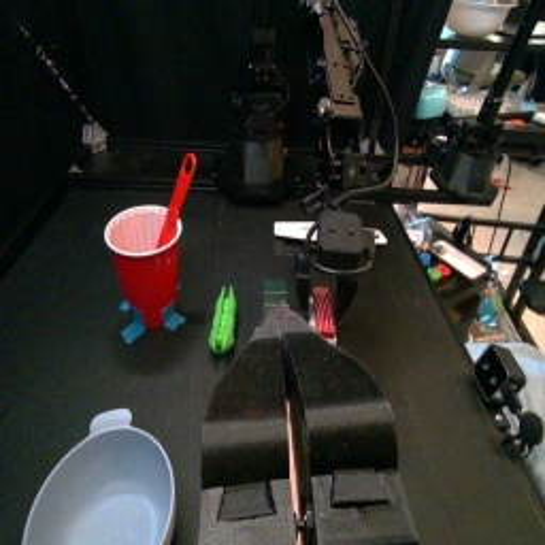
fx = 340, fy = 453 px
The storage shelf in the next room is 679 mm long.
**Question:** How far into the scene is the point at x=147, y=331, counting from the camera (centimetres)?
**Answer:** 48.2

**Question:** Which has the lower depth value, the spot at x=222, y=318 or the point at x=267, y=497?
**Answer:** point at x=267, y=497

**Question:** The point at x=109, y=518 and the spot at x=222, y=318: distance (centimetres)?
**Answer:** 21.5

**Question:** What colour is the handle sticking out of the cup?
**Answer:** The handle sticking out of the cup is red.

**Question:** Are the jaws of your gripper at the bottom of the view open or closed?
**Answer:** Closed, or nearly so

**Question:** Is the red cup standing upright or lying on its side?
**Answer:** Standing upright

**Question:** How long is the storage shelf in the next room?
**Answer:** 679 mm

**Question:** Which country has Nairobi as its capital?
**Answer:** Kenya

